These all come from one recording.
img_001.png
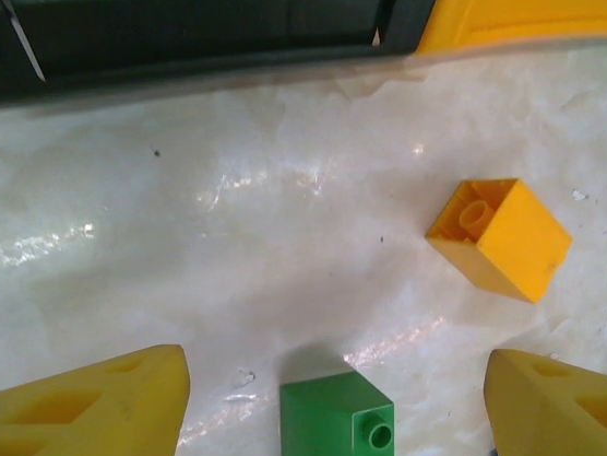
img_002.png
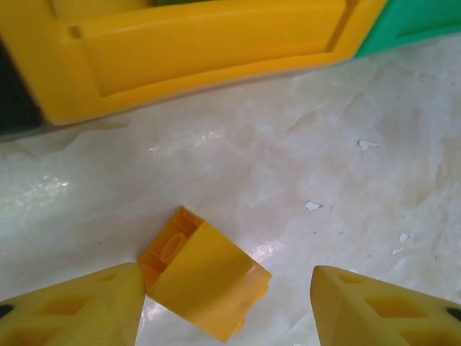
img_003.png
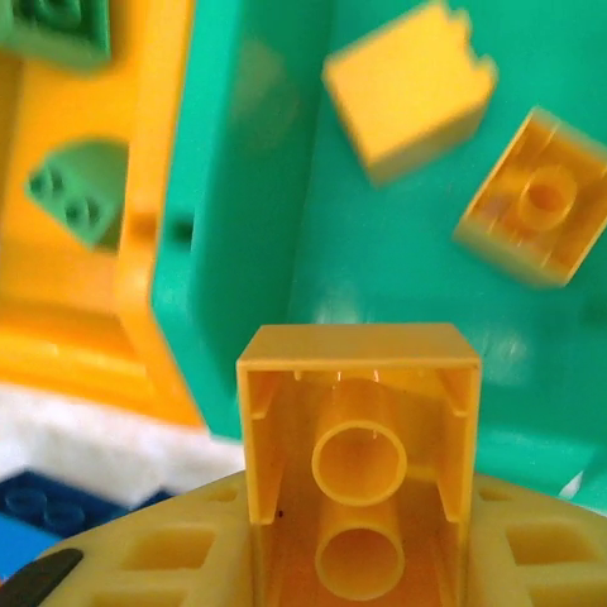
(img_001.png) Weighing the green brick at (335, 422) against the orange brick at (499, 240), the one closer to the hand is the green brick.
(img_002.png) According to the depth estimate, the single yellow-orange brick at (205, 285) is 10cm from the camera.
